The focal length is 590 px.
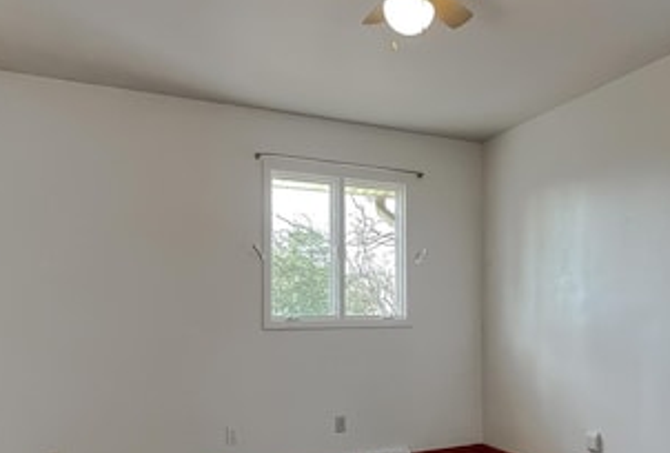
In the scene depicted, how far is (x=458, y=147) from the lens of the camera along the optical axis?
5.10m

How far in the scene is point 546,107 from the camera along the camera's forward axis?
13.9ft

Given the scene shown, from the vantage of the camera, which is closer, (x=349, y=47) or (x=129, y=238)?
(x=349, y=47)

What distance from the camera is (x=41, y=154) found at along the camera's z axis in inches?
163

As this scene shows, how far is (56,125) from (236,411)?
6.99 feet

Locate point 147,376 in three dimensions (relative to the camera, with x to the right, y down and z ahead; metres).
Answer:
(-1.19, 1.02, 4.09)

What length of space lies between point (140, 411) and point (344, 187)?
2154 mm

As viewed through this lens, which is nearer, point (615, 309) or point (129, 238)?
point (615, 309)

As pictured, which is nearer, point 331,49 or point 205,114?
point 331,49

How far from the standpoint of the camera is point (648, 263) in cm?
326

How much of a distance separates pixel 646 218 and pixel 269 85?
252 cm

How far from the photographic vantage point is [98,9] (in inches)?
129

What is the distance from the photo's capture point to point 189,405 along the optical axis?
4.13 metres

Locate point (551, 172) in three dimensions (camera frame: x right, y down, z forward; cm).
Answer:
(162, -40, 425)

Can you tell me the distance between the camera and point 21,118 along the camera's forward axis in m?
4.14

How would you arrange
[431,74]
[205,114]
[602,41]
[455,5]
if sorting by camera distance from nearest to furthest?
[455,5]
[602,41]
[431,74]
[205,114]

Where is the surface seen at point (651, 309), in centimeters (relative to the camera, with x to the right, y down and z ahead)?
(189, 49, 320)

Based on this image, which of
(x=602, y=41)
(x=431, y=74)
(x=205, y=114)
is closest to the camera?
(x=602, y=41)

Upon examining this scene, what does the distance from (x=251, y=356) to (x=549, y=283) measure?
7.32 ft

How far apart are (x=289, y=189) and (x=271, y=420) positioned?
1.71 meters

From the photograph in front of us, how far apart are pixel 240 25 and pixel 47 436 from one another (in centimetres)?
268

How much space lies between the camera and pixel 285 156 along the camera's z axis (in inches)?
181

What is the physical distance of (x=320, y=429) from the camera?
14.3 ft
